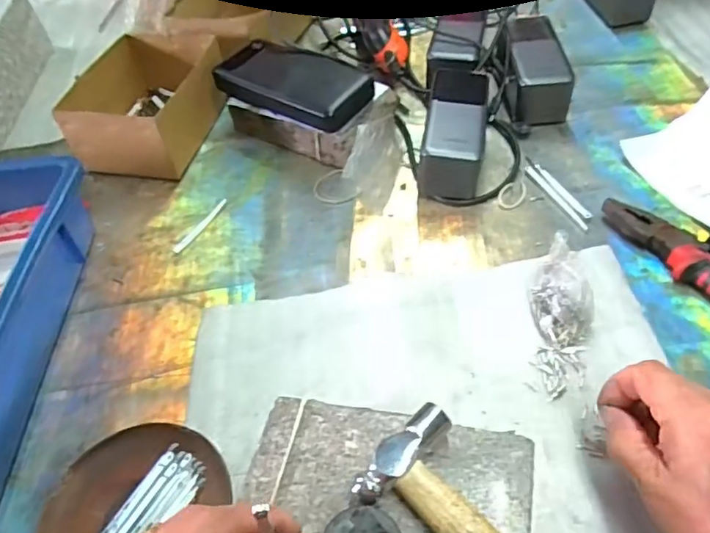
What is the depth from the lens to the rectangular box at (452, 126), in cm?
53.5
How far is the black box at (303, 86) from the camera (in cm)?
56.6
